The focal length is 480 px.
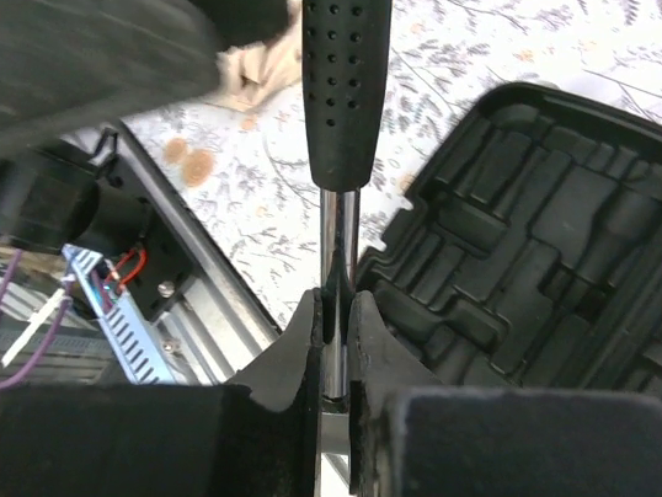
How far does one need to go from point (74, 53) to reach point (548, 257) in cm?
27.1

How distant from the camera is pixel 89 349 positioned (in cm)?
98.0

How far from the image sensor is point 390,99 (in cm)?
38.9

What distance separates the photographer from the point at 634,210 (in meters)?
0.277

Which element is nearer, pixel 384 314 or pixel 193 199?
pixel 384 314

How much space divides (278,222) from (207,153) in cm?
11.8

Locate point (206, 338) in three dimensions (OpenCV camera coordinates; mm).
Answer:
(-105, 76, 407)

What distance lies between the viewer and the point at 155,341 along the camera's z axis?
430 millimetres

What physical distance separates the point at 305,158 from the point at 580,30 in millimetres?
227

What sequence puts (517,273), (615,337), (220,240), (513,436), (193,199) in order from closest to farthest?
(513,436), (615,337), (517,273), (220,240), (193,199)

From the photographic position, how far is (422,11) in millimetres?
397

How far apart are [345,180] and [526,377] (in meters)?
0.213

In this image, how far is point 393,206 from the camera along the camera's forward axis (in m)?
0.363

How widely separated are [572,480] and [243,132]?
0.450 metres

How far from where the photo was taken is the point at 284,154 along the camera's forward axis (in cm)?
42.2

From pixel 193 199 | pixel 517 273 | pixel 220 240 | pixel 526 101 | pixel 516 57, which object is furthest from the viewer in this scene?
pixel 193 199

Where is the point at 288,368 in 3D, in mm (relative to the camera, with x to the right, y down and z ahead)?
(-8, 21, 86)

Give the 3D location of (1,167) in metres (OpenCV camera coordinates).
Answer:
(-0.234, -0.057, 0.343)

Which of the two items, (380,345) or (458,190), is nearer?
(380,345)

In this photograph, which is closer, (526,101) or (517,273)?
(517,273)

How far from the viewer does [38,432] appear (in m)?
0.033

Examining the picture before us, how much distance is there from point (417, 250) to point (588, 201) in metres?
0.108

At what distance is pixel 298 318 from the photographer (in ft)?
0.383
